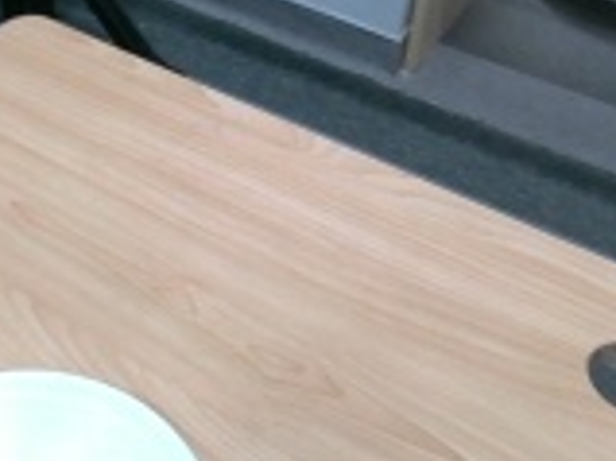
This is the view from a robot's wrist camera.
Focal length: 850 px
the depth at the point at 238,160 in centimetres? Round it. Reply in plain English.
From where the picture was taken, the point at 238,160 is about 60cm away.
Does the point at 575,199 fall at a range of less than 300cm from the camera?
Yes.
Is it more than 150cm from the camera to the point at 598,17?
Yes.
